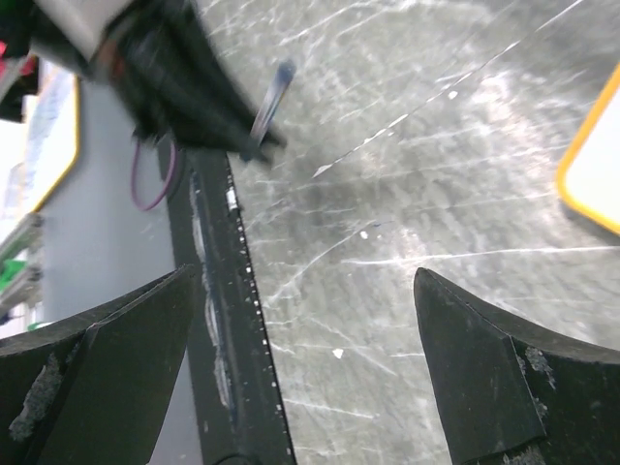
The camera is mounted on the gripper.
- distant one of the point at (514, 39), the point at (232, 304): the point at (232, 304)
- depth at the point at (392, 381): 30.1 centimetres
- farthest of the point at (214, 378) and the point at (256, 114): the point at (214, 378)
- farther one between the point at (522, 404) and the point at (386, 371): the point at (386, 371)
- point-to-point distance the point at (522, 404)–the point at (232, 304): 37.2 centimetres
